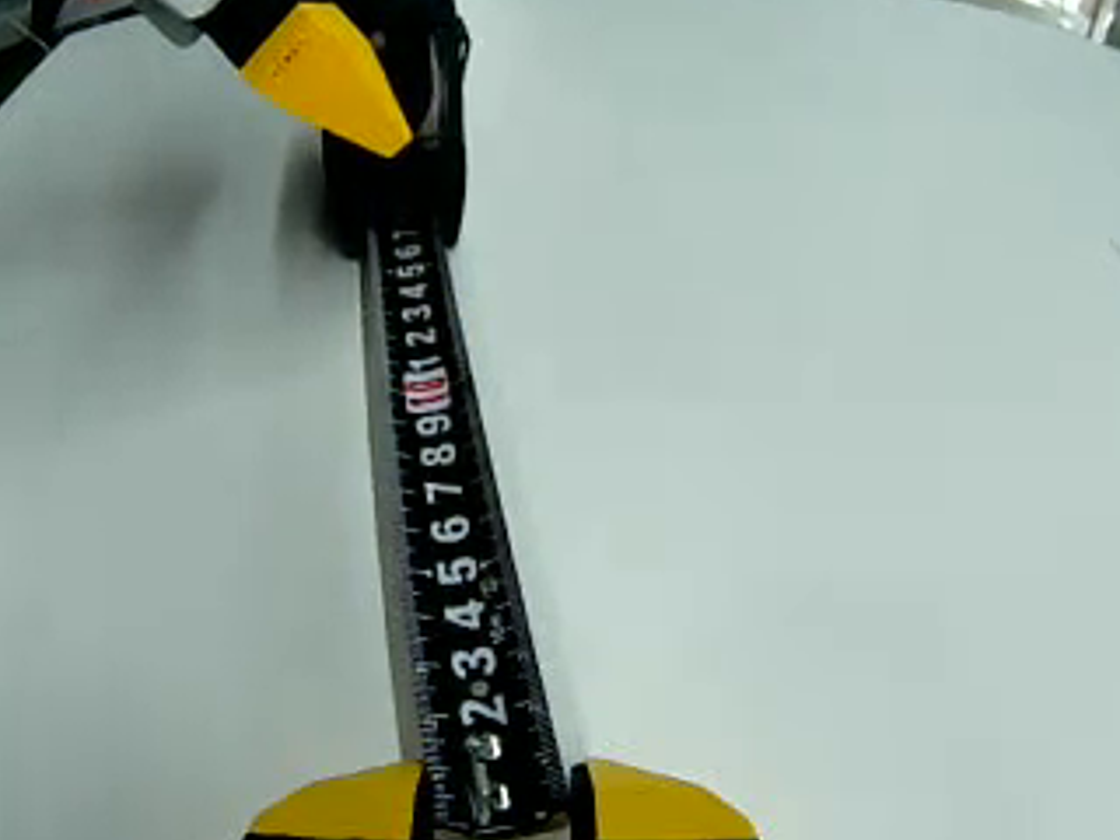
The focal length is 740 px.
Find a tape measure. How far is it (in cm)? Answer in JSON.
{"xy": [463, 645], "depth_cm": 12.5}
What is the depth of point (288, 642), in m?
0.14
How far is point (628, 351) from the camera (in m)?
0.20
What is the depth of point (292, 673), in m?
0.14
